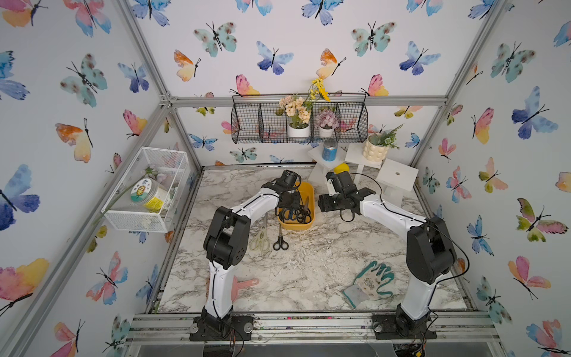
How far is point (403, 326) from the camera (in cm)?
66.2
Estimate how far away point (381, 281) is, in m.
0.832
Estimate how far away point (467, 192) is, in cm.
87.0
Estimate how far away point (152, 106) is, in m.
0.906
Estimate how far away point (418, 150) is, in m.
1.164
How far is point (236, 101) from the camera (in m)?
0.942
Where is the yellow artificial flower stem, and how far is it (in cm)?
(318, 87), 83.3 cm
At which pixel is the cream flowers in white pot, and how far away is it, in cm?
(298, 111), 82.3 cm
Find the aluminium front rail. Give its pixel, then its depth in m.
(469, 327), 0.766 m
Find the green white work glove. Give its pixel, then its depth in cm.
(366, 286), 82.8 cm
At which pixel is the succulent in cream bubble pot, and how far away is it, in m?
(376, 146), 0.879 m
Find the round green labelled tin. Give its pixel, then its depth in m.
(152, 195), 0.644 m
